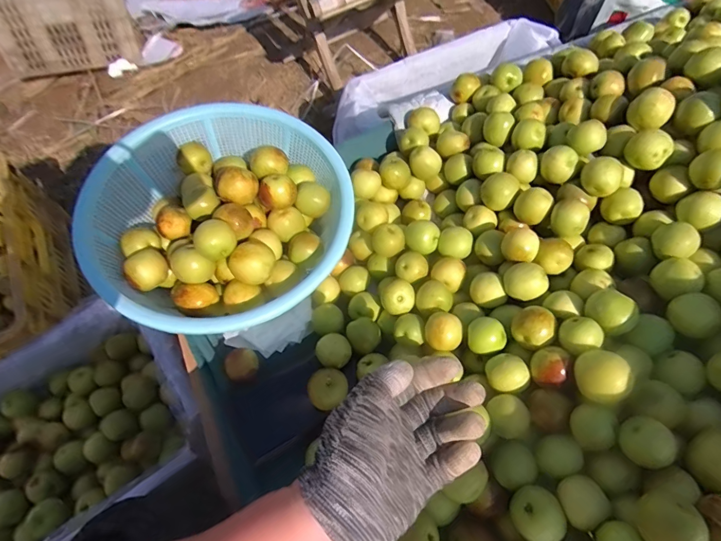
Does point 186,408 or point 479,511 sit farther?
point 186,408

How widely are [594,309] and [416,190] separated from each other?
25.2 cm

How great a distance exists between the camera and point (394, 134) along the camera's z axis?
1.802 ft

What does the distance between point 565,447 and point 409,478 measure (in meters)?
0.141

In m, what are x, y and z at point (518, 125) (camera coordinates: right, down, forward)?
(0.180, -0.165, 0.468)

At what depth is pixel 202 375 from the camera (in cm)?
43.9

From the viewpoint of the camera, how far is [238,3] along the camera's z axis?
4.729ft

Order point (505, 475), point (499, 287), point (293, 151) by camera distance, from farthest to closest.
point (293, 151) → point (499, 287) → point (505, 475)

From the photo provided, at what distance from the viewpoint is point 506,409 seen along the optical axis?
13.22 inches

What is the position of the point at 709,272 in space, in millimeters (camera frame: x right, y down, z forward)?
(302, 2, 356)

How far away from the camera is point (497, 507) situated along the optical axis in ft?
1.080

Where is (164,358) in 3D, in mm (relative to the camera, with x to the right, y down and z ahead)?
(-273, 123, 571)

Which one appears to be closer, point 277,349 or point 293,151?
point 277,349

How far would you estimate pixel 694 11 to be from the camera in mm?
618

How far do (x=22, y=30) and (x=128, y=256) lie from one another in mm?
1023

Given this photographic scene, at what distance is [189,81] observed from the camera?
43.19 inches

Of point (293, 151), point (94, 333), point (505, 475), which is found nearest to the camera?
point (505, 475)

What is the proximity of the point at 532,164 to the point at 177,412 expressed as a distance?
1.780ft

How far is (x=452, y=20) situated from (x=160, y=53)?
0.883m

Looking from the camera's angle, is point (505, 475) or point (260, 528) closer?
point (260, 528)

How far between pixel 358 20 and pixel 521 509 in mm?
1214

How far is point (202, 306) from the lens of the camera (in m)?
0.399

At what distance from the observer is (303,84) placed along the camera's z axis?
43.45 inches
